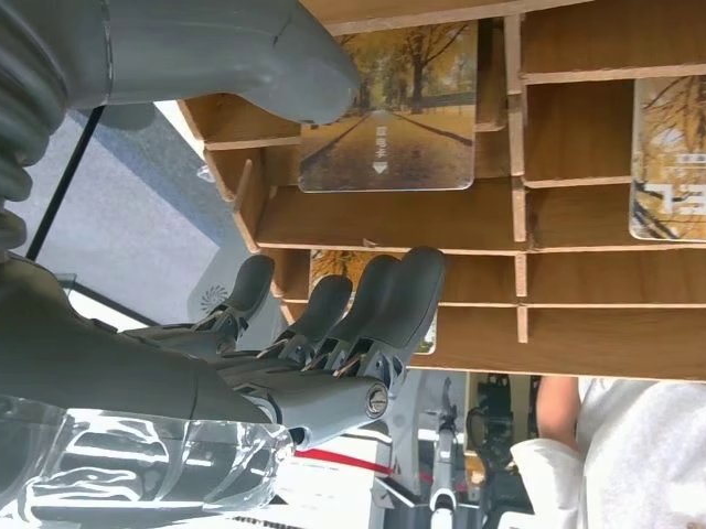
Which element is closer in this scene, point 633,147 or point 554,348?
point 633,147

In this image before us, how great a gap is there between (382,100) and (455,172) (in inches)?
1.27

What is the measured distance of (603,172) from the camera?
144 mm

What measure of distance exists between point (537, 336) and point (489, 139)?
8.5cm

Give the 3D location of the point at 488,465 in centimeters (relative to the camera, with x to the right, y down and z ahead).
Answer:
(55.7, 83.1, 194.7)

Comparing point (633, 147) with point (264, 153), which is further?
point (264, 153)

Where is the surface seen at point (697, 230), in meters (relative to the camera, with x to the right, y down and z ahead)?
(0.094, -0.009, 0.130)

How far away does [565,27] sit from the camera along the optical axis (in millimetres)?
133

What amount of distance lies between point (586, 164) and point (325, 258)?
0.344 feet

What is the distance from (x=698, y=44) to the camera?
0.396 ft

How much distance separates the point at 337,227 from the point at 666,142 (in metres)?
0.11

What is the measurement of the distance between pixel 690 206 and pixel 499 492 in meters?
2.03

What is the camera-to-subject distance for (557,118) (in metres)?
0.16

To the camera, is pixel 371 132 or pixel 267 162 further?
pixel 267 162

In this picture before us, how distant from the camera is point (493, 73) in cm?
14.7

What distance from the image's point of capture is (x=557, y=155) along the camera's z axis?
0.15 m

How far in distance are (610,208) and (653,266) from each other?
0.097 ft

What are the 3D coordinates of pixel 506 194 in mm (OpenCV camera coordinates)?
(57, -26, 176)

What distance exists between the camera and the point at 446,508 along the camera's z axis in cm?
188.9

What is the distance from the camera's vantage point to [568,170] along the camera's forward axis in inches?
5.83

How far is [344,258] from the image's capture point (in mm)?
201
